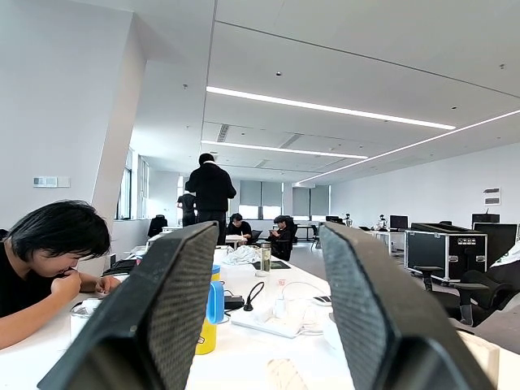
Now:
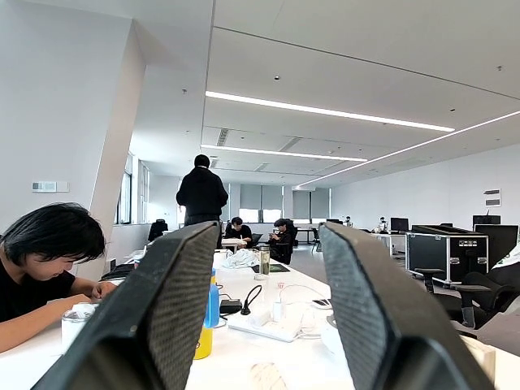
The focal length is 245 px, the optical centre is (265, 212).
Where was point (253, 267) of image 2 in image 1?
[253, 264]
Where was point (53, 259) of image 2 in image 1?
[59, 255]
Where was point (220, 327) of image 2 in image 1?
[224, 322]
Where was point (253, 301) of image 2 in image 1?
[255, 297]
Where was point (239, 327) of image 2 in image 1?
[242, 323]
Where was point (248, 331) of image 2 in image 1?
[251, 326]
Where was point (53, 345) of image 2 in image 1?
[60, 340]
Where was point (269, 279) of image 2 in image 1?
[270, 275]
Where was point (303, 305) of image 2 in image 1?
[304, 301]
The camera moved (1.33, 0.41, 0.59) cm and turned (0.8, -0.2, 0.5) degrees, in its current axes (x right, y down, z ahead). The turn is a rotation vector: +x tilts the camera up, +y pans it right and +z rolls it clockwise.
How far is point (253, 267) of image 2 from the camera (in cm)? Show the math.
In image 1: (253, 264)
Lens distortion: small
Corrected for the turn = (253, 264) rotated by (-0.8, 0.2, -0.5) degrees = (254, 268)
Disparity in x = 254 − 253 = 1 px, too small to triangulate
Estimated depth ≈ 167.5 cm
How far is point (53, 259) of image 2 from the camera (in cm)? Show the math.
In image 1: (59, 255)
Lens distortion: small
Corrected for the turn = (59, 255) rotated by (-0.8, 0.2, -0.5) degrees = (60, 260)
Disparity in x = 60 − 53 = 7 px, too small to triangulate
Estimated depth ≈ 78.1 cm
